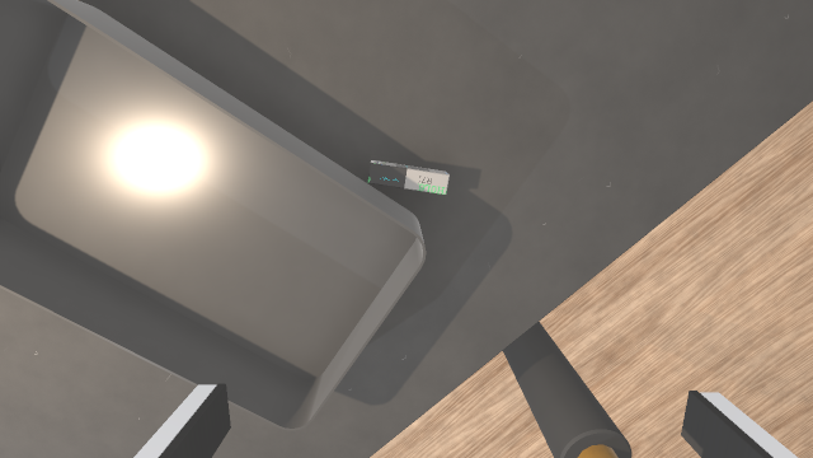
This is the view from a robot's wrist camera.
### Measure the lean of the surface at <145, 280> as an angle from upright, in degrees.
90°

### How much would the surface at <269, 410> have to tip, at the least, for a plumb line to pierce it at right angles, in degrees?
90°

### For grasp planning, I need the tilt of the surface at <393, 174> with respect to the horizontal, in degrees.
0°

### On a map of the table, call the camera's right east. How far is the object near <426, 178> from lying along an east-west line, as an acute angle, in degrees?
9°

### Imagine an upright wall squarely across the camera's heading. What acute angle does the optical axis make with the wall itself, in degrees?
15°

